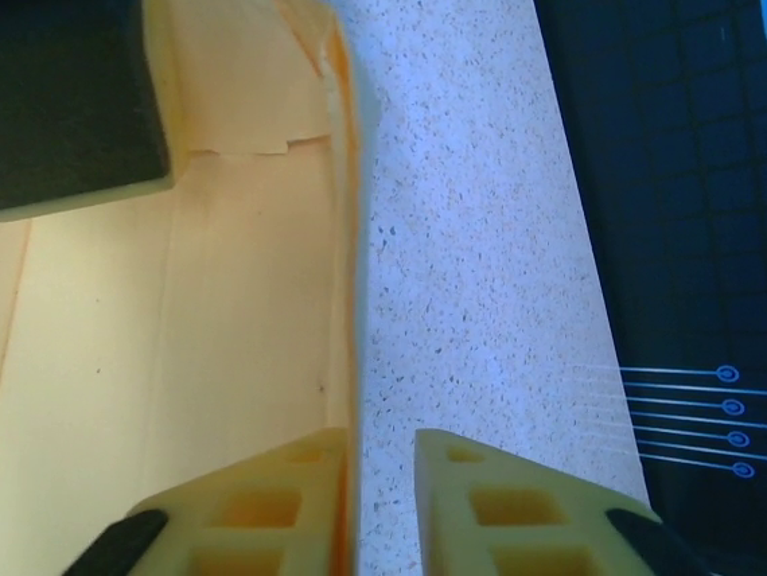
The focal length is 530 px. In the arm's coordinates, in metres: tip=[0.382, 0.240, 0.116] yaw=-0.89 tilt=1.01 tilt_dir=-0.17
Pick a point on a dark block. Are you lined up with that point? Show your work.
Dark block: pixel (53, 65)
Where the gripper would land if lowered straight down: (122, 403)
Offset right in the image ~ -0.055 m
Offset up in the image ~ 0.052 m
Image right, in the arm's axes = (cos(yaw), sin(yaw)) = (cos(-0.89), sin(-0.89)) = (0.629, -0.777)
Image up, in the arm's axes = (-sin(yaw), cos(yaw)) = (0.777, 0.629)
Move = offset right * image right + offset up * image up = -0.055 * (0.629, -0.777) + 0.052 * (0.777, 0.629) = (0.006, 0.075) m
New position = tip + move = (0.382, 0.240) + (0.006, 0.075) = (0.388, 0.315) m
Distance to move = sqrt(0.006**2 + 0.075**2) = 0.075 m
Lined up (within 0.02 m)? 0.075 >= 0.02, so no
